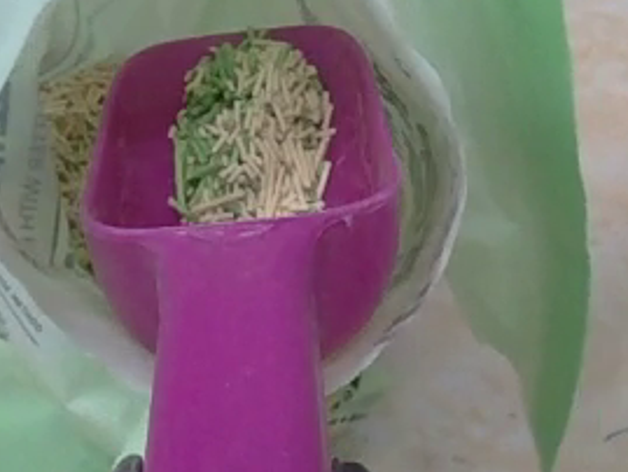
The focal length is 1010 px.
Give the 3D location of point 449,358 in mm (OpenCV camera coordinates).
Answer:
(52, 48, 388)

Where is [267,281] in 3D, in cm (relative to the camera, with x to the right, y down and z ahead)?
(-0.7, 0.7, 14.7)

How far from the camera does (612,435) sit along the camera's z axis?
35.5cm

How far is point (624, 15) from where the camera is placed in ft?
1.999

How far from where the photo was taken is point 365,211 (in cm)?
16.6

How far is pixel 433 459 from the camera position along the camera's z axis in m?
0.349

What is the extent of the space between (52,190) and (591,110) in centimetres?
37.4

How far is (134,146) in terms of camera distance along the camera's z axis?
0.199m

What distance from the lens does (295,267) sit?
150 mm

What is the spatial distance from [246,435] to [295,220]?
45mm

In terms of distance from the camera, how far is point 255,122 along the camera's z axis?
0.637ft

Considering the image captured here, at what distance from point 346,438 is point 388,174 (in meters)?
0.197

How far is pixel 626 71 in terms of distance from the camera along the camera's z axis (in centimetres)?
55.7

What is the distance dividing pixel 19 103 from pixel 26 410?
0.094 m

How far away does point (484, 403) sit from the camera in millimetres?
369

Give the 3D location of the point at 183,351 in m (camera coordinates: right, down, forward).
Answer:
(-0.018, 0.016, 0.136)
